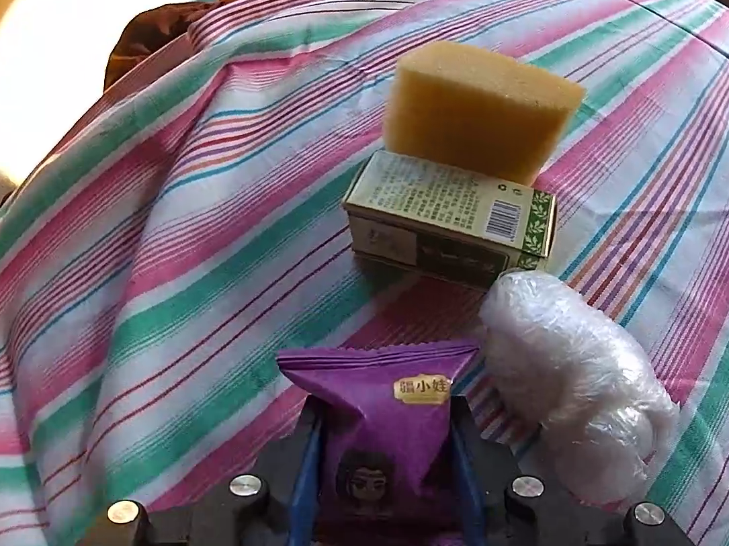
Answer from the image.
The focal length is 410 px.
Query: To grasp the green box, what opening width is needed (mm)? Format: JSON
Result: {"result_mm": 40}
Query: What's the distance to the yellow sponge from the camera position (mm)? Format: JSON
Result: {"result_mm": 136}
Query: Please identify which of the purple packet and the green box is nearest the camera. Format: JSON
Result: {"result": "purple packet"}
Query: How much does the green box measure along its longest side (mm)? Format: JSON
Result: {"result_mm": 71}
